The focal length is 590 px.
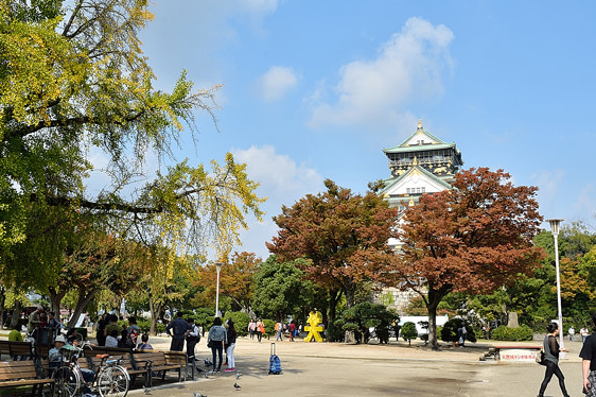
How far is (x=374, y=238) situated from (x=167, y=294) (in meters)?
17.2

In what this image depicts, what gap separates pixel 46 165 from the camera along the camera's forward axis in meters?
11.6

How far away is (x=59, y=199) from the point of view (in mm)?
13150

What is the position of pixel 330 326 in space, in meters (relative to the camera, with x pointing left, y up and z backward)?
(-2.13, -8.50, -39.48)

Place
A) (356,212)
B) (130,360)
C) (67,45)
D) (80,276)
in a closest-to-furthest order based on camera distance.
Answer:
(67,45) < (130,360) < (80,276) < (356,212)

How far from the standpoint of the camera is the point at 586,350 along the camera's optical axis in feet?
25.7

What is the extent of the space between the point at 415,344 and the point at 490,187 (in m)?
12.3

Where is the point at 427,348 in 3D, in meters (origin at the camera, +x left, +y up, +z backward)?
(-7.15, -8.28, -33.01)

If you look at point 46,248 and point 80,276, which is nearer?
point 46,248

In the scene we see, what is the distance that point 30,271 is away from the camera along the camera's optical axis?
13135 mm

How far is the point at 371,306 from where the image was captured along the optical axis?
3678cm

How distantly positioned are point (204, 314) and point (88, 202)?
40855 mm

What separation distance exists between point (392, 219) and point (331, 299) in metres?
9.05

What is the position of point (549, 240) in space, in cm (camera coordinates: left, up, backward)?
(-2554, -424, -6093)

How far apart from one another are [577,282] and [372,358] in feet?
122

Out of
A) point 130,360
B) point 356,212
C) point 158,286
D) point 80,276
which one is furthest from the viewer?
point 356,212

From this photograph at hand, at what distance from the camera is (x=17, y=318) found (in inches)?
1654

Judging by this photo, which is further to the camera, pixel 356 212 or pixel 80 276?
pixel 356 212

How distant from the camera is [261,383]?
48.3 feet

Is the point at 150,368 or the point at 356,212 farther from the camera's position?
the point at 356,212

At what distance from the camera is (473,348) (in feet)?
114

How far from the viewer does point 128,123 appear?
12488mm

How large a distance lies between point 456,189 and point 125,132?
2397 centimetres
